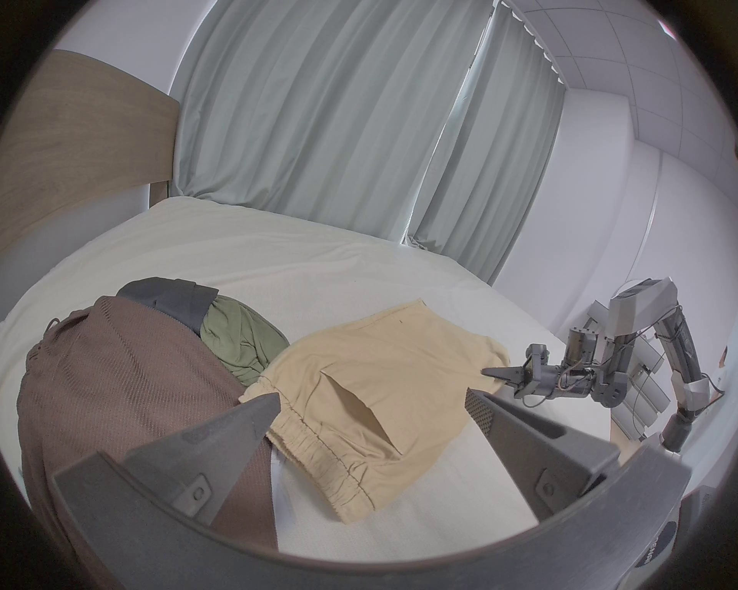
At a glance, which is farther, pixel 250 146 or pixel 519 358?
pixel 250 146

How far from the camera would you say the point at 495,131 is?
3.542ft

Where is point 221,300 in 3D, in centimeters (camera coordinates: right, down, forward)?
(-20.9, 0.8, 24.4)

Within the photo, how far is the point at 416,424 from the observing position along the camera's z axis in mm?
195

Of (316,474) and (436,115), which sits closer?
(316,474)

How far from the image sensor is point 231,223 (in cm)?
60.6

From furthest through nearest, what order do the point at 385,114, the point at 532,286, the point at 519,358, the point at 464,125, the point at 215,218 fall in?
the point at 532,286, the point at 464,125, the point at 385,114, the point at 215,218, the point at 519,358

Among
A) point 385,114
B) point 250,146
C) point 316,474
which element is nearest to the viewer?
point 316,474

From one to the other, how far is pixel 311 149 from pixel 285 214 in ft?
1.25

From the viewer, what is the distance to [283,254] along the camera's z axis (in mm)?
525

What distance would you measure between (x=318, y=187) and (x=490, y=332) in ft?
3.51

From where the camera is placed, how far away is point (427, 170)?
115.1 centimetres

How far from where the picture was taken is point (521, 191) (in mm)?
1492

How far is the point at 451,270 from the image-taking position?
1179mm

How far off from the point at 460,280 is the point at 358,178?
812 mm

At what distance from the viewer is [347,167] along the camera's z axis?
990 mm

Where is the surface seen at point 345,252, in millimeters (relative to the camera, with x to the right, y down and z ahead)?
(-87, -161, 742)

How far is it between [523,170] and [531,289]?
3.802 ft

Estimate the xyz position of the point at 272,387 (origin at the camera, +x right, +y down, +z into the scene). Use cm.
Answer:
(-8.6, 8.3, 15.8)

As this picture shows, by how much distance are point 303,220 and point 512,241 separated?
2022 mm

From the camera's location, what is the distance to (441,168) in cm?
116.0

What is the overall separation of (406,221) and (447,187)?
0.39 metres

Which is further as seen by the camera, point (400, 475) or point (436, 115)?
point (436, 115)
